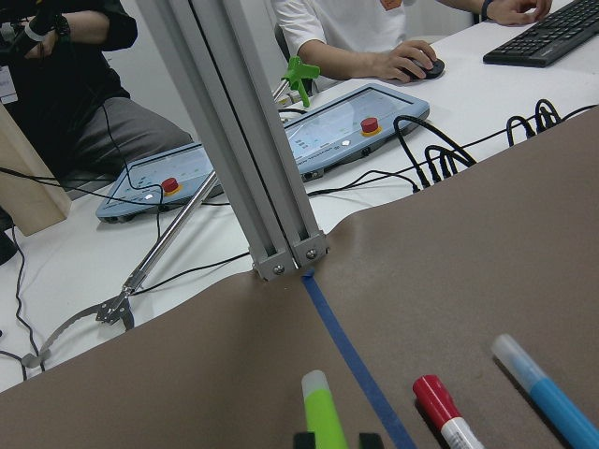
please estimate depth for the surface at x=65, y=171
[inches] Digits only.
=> 46.6
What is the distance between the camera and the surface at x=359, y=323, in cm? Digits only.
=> 32.6
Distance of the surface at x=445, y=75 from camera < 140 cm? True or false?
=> true
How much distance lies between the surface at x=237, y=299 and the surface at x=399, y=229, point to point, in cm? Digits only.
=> 16.1
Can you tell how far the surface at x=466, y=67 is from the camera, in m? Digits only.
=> 0.931
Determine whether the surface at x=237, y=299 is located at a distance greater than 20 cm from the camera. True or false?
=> true
